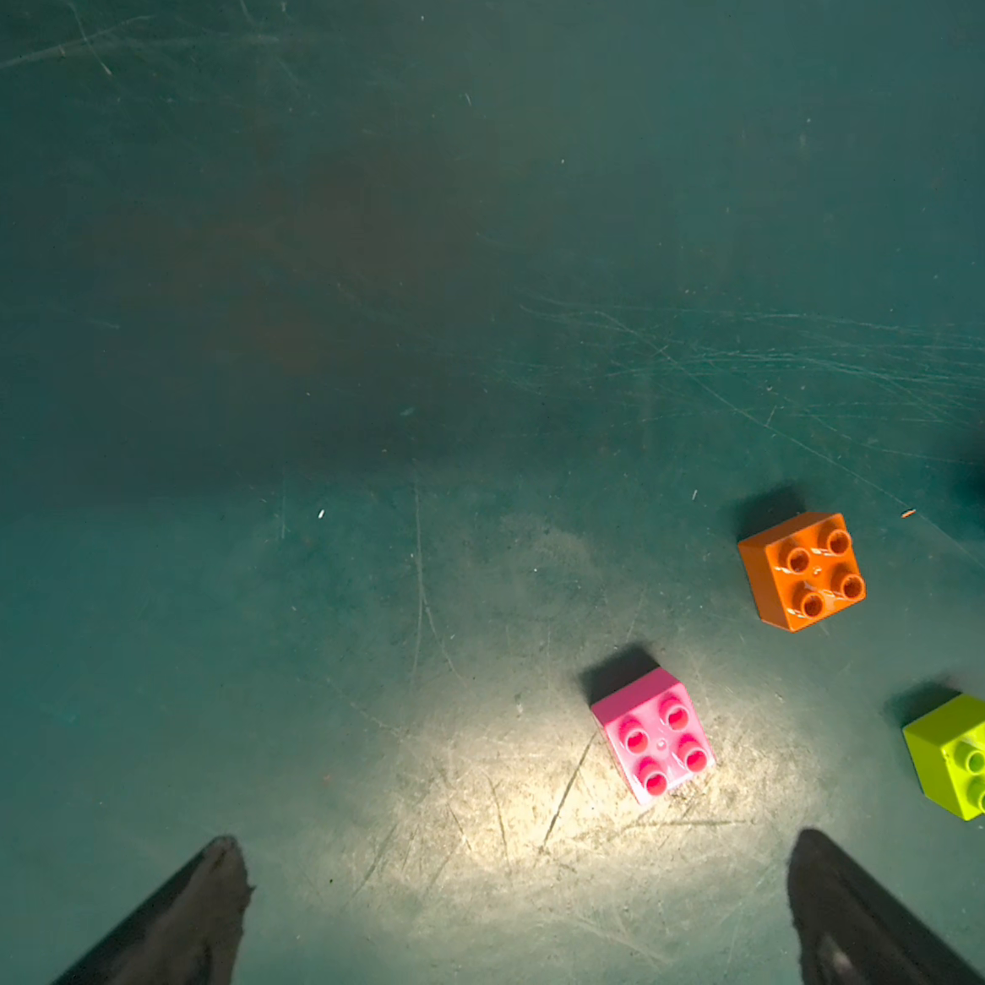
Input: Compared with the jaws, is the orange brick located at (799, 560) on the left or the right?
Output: Right, no doubt.
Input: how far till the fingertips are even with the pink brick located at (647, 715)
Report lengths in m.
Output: Around 0.081 m to go.
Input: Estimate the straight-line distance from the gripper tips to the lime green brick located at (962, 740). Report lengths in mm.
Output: The gap is 211 mm.
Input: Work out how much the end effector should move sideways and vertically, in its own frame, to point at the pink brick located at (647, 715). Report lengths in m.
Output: To center the pink brick located at (647, 715) on the tool axis, the gripper moves 0.044 m to the right and 0.061 m down.
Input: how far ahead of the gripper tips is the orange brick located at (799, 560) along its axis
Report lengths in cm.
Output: 10.7 cm or so.
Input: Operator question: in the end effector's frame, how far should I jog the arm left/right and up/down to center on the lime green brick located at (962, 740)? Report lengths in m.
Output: Move 0.170 m to the right and 0.085 m down.
